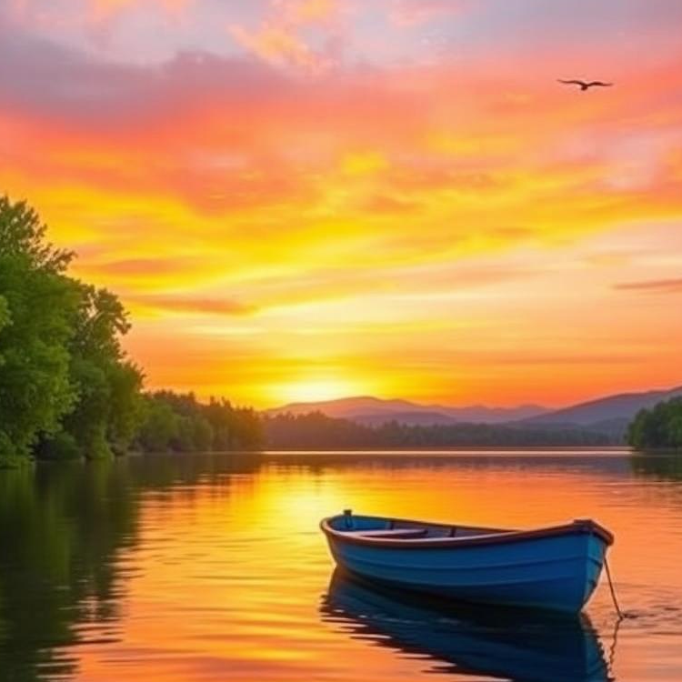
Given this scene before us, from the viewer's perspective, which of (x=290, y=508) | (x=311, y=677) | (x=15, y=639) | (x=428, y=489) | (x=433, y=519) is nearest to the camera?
(x=311, y=677)

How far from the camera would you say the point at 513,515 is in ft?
155

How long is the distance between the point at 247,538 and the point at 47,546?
6.25 m

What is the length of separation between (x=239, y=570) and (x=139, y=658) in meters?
11.2

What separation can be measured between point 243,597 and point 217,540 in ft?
39.9

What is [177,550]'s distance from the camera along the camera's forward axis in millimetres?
32572

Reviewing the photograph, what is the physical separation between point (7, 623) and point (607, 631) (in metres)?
10.3

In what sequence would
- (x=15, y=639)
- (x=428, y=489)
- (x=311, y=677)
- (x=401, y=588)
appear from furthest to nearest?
(x=428, y=489), (x=401, y=588), (x=15, y=639), (x=311, y=677)

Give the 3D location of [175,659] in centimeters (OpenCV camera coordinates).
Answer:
(-242, 466, 1701)

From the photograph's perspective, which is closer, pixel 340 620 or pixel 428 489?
pixel 340 620

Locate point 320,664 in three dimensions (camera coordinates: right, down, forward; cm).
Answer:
(-29, 466, 1681)

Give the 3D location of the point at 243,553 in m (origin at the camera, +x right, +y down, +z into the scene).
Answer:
(-2.69, 5.85, 32.15)

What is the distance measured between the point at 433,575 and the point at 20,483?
53995 millimetres

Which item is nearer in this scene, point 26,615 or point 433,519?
point 26,615

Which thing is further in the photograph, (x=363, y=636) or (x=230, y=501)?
(x=230, y=501)

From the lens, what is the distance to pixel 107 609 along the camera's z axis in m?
21.8

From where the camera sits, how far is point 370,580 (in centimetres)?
2561

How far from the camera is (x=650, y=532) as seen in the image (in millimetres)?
38277

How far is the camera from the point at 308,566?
98.0 ft

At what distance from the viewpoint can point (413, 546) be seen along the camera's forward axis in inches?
927

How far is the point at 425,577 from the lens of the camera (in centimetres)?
2360

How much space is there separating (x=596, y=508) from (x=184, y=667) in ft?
121

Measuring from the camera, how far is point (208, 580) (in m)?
26.2
